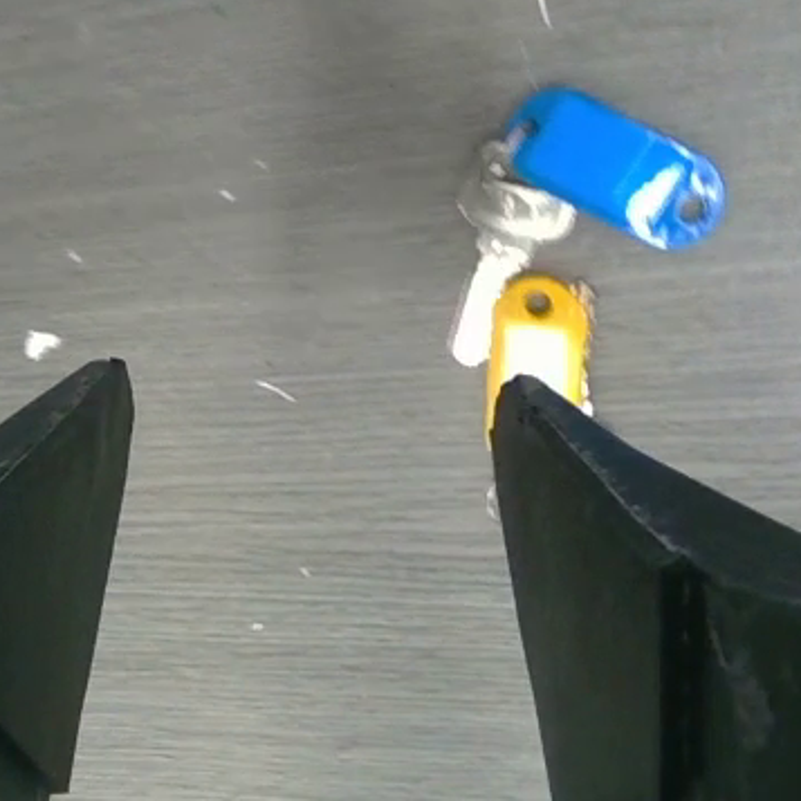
what's the camera-frame offset from the yellow-tagged key at (x=539, y=317) to the blue-tagged key at (x=600, y=160) (left/right, up/down, forward/back)?
A: right by 10 millimeters, down by 34 millimeters and back by 13 millimeters
B: right by 10 millimeters, up by 34 millimeters and back by 13 millimeters
B
Is the blue-tagged key at (x=600, y=160) under 50 millimeters across?
A: Yes
B: No
A
